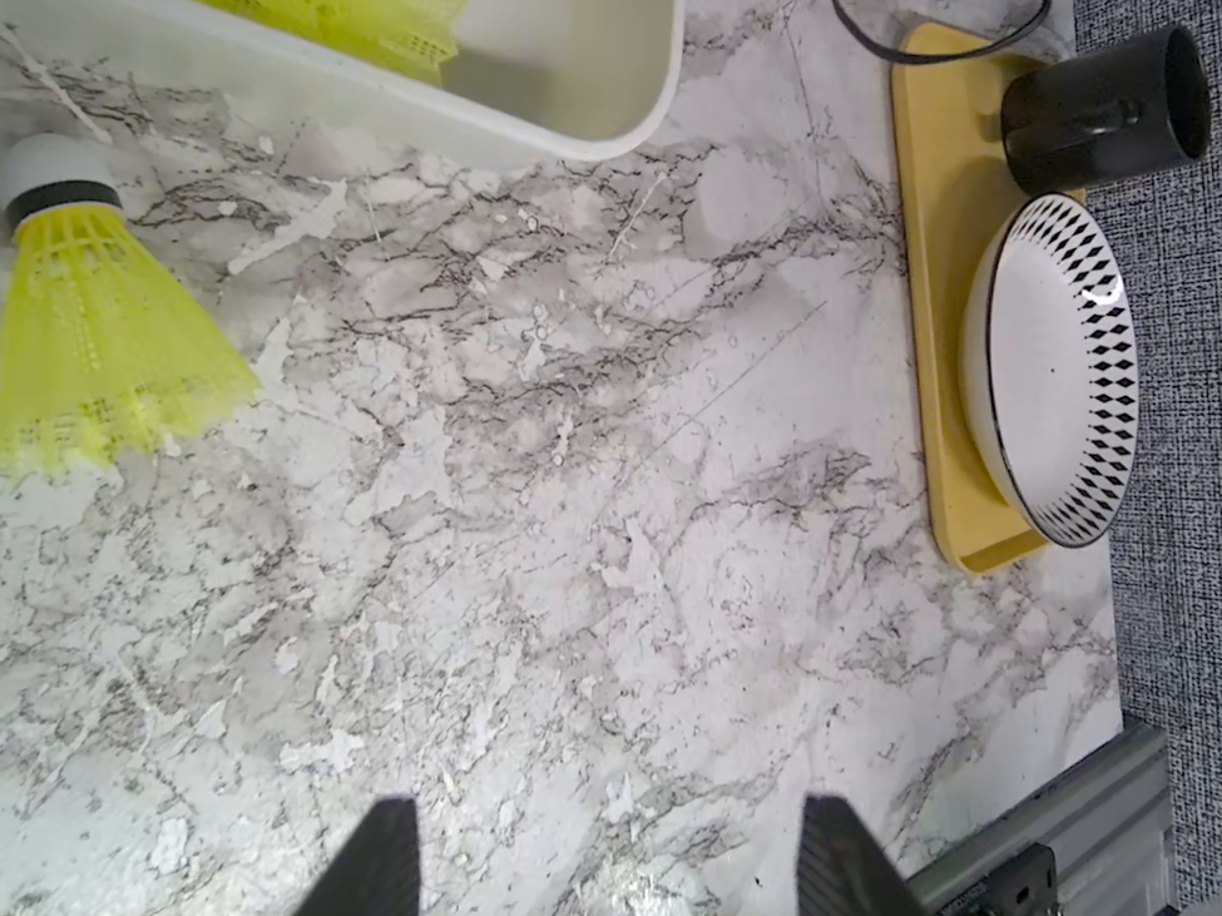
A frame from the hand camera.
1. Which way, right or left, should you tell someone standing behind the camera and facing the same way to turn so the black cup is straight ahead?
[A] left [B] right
B
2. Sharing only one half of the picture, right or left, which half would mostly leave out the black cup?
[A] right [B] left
B
